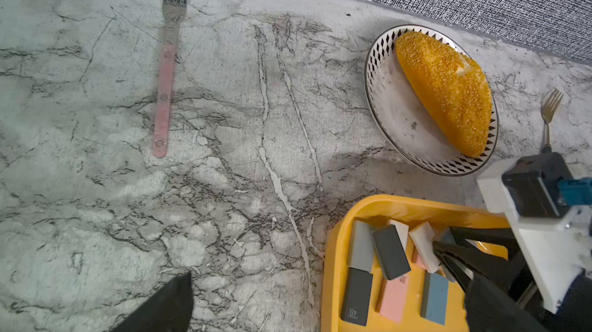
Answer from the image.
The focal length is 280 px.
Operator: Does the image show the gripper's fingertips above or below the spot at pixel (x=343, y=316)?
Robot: Above.
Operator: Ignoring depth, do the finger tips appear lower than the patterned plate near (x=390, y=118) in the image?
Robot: Yes.
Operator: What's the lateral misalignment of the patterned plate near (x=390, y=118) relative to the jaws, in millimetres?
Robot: Right by 86 mm.
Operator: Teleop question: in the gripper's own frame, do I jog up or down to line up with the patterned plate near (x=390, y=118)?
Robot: Down.
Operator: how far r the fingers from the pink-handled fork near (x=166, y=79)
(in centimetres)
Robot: 26.8 cm.
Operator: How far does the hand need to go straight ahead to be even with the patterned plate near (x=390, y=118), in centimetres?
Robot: 26.1 cm.
